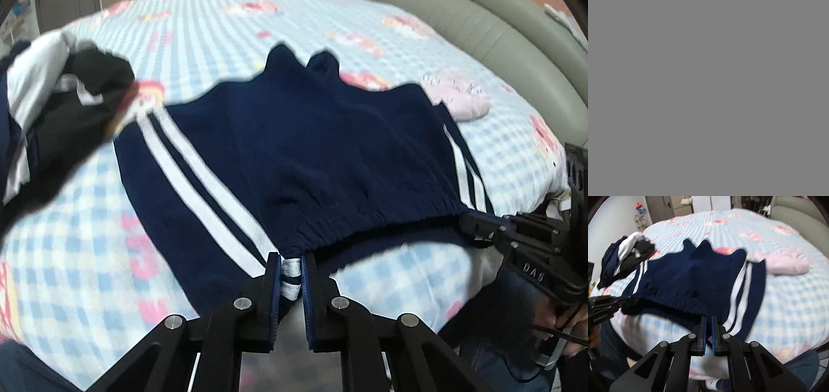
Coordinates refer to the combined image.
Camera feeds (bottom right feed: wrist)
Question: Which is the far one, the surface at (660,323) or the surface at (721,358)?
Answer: The farther one is the surface at (660,323).

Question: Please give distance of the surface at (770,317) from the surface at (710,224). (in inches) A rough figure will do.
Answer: I get 28 inches.

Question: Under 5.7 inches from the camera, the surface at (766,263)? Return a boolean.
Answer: false

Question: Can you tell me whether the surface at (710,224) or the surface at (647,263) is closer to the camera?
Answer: The surface at (647,263).

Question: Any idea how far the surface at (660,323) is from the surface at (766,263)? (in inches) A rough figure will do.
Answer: Estimated: 13 inches.

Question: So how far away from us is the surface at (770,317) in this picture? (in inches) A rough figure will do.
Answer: The camera is 6 inches from the surface at (770,317).

